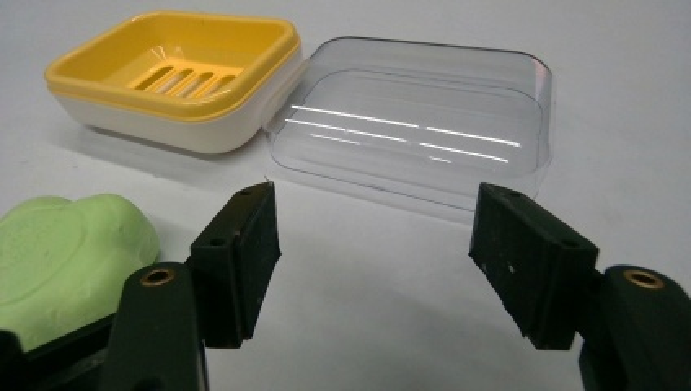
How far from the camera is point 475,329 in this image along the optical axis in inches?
4.55

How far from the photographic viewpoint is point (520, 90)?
195mm

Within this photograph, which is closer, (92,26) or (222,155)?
(222,155)

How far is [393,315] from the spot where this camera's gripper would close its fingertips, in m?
0.037

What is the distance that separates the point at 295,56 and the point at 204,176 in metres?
0.083

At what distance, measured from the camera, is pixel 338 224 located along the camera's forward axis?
15.0 centimetres

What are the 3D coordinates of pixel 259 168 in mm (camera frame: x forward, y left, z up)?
(177, 42, 13)

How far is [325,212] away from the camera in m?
0.154

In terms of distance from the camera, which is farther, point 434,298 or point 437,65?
point 437,65

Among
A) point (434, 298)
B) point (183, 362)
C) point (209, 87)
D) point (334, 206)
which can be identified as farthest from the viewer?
point (209, 87)

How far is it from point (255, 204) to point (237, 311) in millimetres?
26

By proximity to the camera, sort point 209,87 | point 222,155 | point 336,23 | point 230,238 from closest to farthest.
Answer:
point 230,238 < point 222,155 < point 209,87 < point 336,23

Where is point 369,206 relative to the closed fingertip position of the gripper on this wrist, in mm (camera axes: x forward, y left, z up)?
(42, -2, 2)

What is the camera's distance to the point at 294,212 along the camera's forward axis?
0.512 ft

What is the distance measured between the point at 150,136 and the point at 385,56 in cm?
15.0

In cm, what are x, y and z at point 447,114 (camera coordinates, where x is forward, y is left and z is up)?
(18.7, -5.4, 4.3)

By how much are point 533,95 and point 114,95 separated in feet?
0.710

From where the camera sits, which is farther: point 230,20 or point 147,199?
point 230,20

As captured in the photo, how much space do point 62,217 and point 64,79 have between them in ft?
0.360

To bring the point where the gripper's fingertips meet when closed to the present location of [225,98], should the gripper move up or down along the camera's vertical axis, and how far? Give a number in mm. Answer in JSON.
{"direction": "up", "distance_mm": 50}

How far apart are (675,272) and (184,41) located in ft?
0.936

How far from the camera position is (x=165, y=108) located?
163mm

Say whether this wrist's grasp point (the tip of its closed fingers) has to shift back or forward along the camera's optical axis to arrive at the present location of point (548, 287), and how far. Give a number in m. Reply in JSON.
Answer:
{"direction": "back", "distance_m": 0.043}

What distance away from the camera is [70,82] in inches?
7.23

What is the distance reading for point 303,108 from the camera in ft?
0.673

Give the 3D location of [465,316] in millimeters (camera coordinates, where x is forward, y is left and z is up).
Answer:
(119, -41, -41)

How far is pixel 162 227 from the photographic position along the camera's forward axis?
15.8 cm
